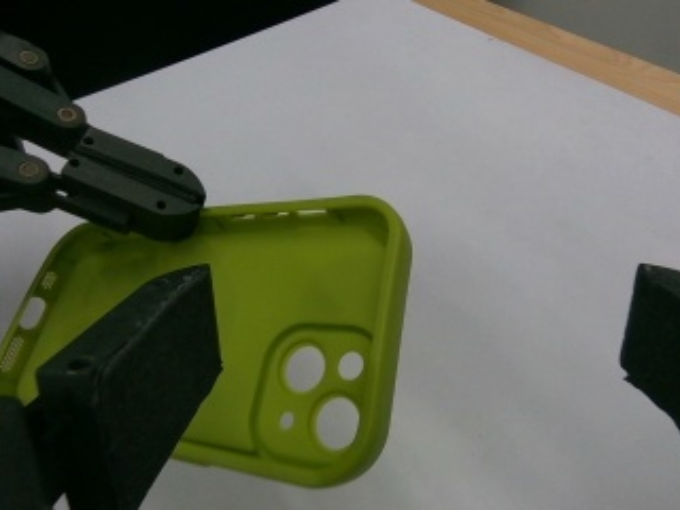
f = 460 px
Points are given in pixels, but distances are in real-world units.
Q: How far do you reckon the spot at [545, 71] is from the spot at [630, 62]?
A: roughly 11 cm
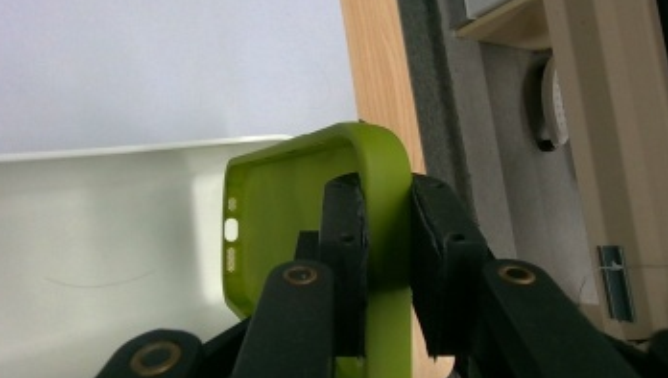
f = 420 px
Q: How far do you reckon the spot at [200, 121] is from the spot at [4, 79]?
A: roughly 11 cm
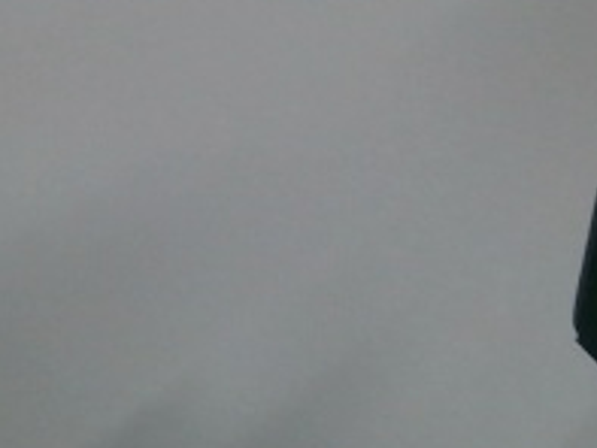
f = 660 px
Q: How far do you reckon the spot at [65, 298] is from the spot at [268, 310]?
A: roughly 5 cm
